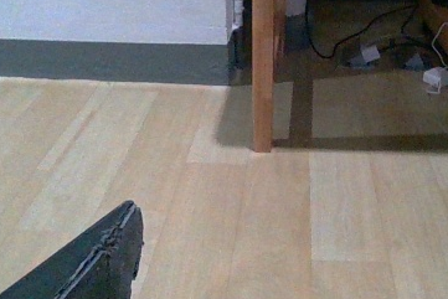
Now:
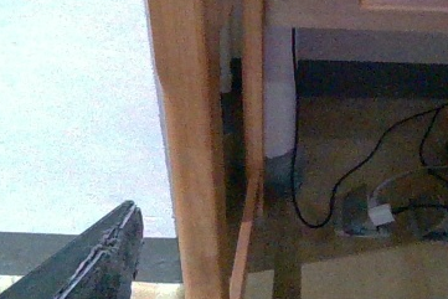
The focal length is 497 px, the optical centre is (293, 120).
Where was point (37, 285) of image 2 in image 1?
on the gripper
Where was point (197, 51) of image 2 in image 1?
moved
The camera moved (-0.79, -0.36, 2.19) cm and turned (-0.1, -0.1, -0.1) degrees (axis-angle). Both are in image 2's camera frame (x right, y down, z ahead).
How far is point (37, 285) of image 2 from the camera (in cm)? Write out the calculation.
Same point in image 1: it moves with the camera, so can't triangulate
Depth by eye ≈ 7.4 cm
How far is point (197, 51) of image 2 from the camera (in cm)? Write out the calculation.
Same point in image 1: it moved, so can't triangulate
Depth by eye ≈ 33.0 cm
